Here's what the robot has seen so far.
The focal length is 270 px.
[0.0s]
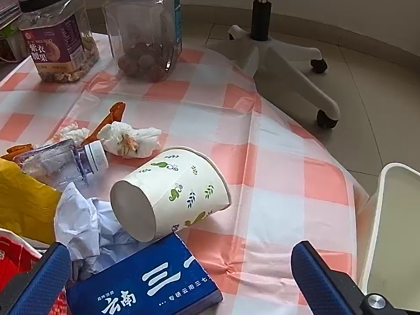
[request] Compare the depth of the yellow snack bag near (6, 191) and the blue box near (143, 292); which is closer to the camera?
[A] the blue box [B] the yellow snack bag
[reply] A
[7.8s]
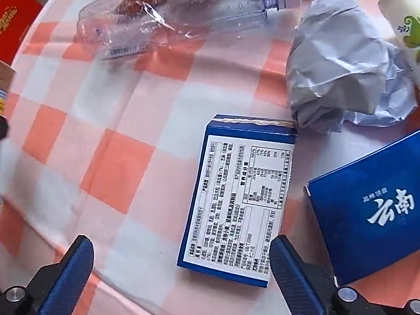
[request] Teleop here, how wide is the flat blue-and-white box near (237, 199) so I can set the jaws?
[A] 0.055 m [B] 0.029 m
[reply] A
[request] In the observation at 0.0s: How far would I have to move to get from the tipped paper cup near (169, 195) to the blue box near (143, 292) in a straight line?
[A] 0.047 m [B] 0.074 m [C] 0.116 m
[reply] B
